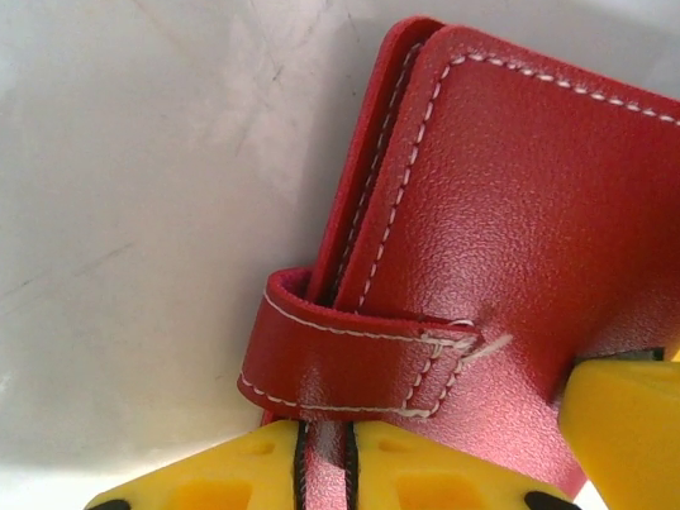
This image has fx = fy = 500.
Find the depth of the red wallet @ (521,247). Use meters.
I'd estimate 0.079 meters.
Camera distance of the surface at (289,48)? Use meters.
The camera is 0.069 meters from the surface at (289,48).
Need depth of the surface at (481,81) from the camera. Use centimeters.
Looks like 6.6 centimeters.
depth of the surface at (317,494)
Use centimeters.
The depth is 9.0 centimeters.
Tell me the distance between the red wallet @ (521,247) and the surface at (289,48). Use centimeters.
The distance is about 4.6 centimeters.
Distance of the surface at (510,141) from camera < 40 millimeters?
no
